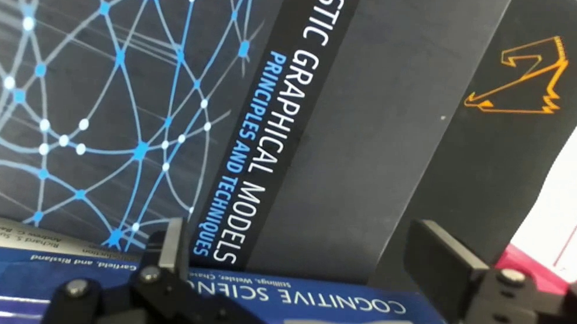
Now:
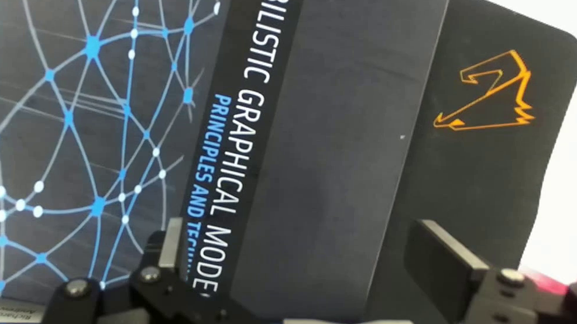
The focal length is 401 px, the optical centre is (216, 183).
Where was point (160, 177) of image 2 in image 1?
[204, 129]
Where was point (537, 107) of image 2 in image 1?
[564, 98]
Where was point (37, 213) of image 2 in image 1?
[79, 151]
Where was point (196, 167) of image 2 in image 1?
[242, 123]
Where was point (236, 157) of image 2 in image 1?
[281, 118]
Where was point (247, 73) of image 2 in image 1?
[307, 33]
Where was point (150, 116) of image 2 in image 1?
[203, 65]
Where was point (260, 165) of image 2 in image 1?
[303, 129]
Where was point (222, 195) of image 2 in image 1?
[262, 153]
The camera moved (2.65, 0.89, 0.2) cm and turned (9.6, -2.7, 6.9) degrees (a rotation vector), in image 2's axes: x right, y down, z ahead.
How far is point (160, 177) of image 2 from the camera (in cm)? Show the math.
In image 1: (204, 129)
Lens distortion: small
Corrected for the turn = (204, 129) rotated by (-9.6, 2.7, -6.9) degrees = (221, 197)
Parallax in x = 221 − 160 = 61 px
Pixels from centre = 221 − 216 = 5 px
Depth = (focal length × move right − pixels from centre × move ahead) / parallax = (401 × 2.65 − 5 × 0.2) / 61 = (1062.65 − 1) / 61 = 1061.65 / 61 = 17.4 cm
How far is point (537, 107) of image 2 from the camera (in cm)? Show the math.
In image 1: (564, 98)
Lens distortion: small
Corrected for the turn = (564, 98) rotated by (-9.6, 2.7, -6.9) degrees = (578, 122)
Parallax in x = 578 − 537 = 41 px
Pixels from centre = 578 − 216 = 362 px
Depth = (focal length × move right − pixels from centre × move ahead) / parallax = (401 × 2.65 − 362 × 0.2) / 41 = (1062.65 − 72.4) / 41 = 990.25 / 41 = 24.2 cm
